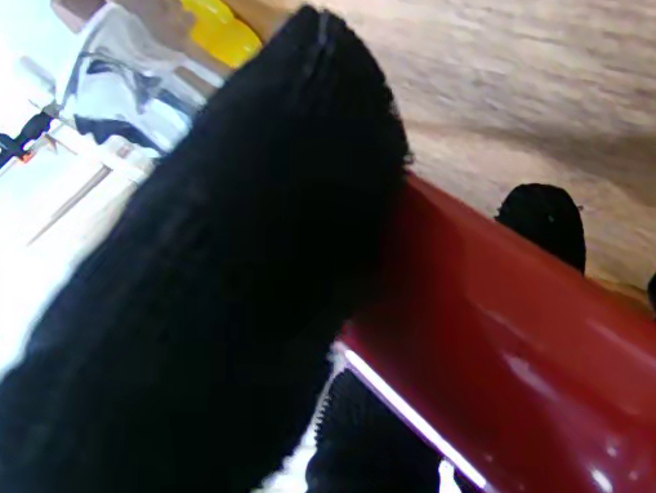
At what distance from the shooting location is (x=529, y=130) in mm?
142

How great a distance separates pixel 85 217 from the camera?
0.947 metres

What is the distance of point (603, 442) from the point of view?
0.071m

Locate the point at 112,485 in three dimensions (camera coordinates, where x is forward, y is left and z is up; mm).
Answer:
(60, 17, -19)

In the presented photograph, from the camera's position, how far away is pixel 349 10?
0.502 ft

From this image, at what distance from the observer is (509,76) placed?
5.13 inches

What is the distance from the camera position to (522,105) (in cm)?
13.5

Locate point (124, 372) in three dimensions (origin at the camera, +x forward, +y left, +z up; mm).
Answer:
(62, 16, -10)

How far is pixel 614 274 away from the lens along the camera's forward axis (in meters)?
0.169

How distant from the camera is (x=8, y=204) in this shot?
40.63 inches

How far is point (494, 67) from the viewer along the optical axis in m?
0.131
